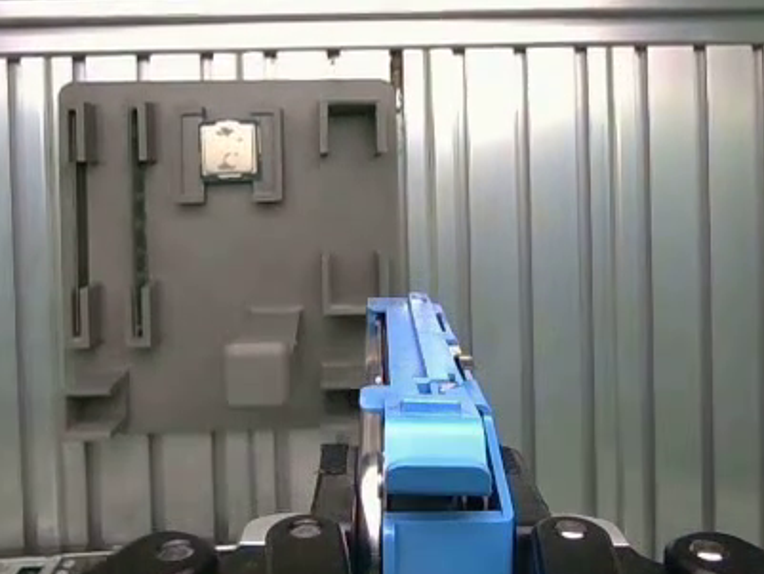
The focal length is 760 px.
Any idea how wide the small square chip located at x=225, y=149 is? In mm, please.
33

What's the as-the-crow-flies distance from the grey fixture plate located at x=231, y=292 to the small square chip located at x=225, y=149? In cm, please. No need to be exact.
9

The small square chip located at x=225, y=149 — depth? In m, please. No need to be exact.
0.45

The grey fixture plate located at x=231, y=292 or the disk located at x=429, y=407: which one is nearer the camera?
disk

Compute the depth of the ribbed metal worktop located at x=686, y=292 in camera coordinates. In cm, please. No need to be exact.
49

